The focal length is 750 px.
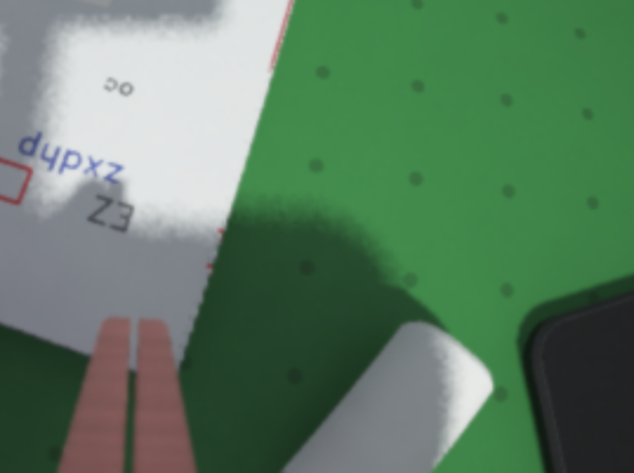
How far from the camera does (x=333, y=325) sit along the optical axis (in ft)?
0.552

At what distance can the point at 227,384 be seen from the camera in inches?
6.34

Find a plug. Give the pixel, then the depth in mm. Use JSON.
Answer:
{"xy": [380, 441], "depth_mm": 141}

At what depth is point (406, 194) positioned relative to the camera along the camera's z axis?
0.179 meters

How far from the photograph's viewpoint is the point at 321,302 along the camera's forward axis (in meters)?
0.169

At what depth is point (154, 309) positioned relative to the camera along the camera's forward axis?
15.0 cm

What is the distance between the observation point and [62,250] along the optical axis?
14.9cm

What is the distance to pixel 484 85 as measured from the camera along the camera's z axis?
0.190 meters

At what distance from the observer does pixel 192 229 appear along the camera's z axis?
15.5 cm
